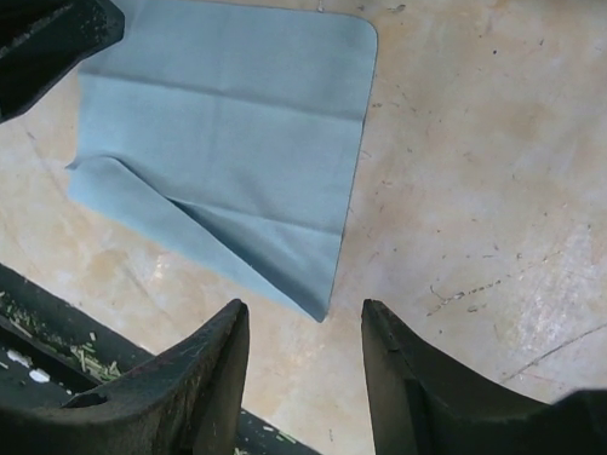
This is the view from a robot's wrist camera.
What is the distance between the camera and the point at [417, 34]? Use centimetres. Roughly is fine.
19

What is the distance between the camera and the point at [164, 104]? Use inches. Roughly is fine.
9

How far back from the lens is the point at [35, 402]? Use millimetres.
254

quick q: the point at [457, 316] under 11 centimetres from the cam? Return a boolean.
false

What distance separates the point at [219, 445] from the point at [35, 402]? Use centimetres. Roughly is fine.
21

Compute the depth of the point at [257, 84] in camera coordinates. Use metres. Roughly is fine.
0.21

